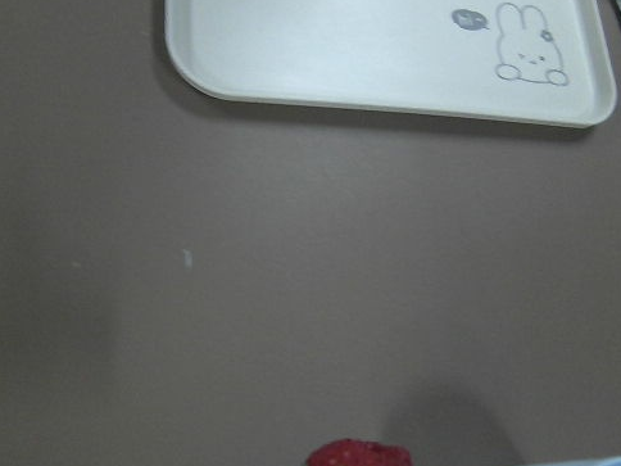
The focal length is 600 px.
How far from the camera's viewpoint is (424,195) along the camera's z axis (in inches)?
14.06

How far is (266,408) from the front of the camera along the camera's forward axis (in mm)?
291

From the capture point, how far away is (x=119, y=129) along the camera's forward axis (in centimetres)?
30.9

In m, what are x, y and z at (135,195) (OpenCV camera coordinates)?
(-0.088, -0.019, 0.301)

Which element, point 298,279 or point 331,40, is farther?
point 331,40

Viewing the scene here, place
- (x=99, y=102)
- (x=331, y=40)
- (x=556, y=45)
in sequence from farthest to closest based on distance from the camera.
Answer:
(x=556, y=45) > (x=331, y=40) > (x=99, y=102)

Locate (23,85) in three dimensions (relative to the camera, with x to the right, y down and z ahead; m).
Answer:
(-0.144, -0.074, 0.299)

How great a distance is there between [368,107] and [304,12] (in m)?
0.07

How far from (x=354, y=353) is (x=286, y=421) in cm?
5.0

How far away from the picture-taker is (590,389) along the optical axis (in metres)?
0.35

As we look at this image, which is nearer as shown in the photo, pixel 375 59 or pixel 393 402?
pixel 393 402

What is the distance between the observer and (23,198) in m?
0.28

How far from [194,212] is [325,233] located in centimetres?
7.2

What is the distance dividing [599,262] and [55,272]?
12.74 inches

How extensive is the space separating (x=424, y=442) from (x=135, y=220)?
18.8cm

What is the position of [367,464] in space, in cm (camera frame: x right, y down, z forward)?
(1.4, 5.5, 14.2)

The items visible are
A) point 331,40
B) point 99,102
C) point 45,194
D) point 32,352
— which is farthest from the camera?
point 331,40

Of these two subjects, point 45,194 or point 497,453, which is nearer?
point 45,194

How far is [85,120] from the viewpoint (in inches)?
11.99

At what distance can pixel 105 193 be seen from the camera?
0.974ft

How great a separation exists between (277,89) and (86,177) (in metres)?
0.12

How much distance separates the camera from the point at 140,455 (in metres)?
0.27

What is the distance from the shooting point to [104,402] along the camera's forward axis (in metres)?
0.27
